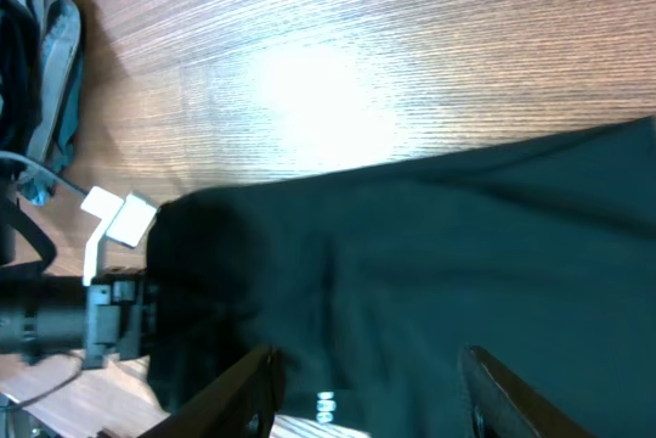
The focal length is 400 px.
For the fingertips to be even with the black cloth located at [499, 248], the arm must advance 131 mm.
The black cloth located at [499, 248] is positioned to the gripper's right.
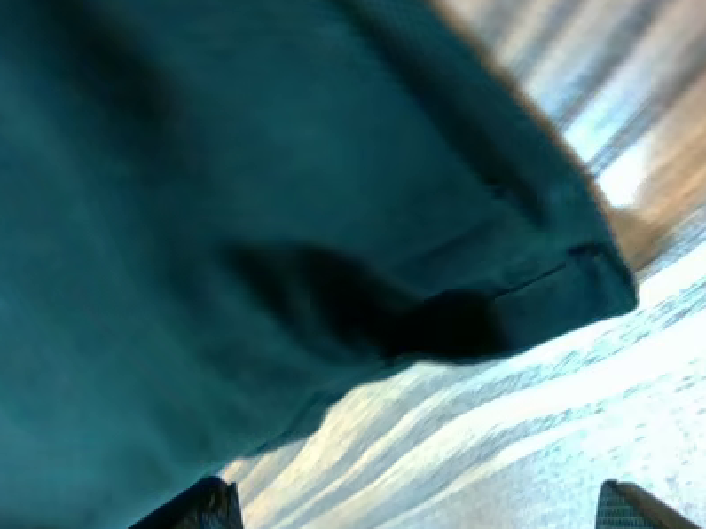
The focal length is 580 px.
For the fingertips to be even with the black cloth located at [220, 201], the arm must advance 24 mm.
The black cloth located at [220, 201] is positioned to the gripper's left.
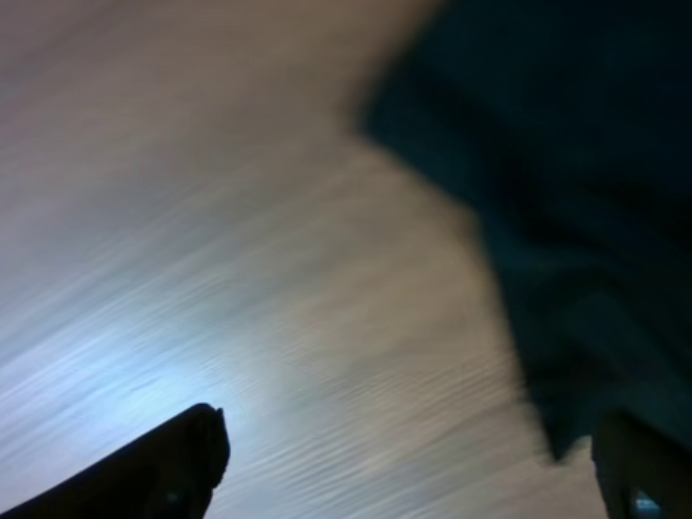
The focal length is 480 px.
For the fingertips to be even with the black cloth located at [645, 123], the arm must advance 159 mm.
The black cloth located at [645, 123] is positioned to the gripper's right.
